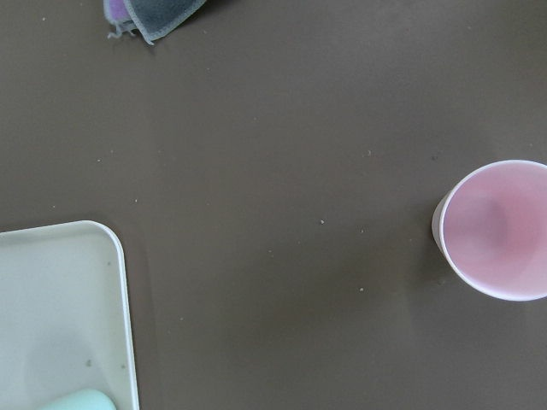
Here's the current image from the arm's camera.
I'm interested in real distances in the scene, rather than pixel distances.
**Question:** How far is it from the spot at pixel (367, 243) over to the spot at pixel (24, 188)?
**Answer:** 319 millimeters

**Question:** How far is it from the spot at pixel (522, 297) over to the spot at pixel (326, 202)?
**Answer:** 148 millimeters

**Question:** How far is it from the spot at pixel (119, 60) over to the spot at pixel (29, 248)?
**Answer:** 193 millimeters

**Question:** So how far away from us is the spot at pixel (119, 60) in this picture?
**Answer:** 358 millimeters

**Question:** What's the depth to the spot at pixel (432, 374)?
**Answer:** 294 millimeters

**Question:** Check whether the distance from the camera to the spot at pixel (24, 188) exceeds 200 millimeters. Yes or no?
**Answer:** yes

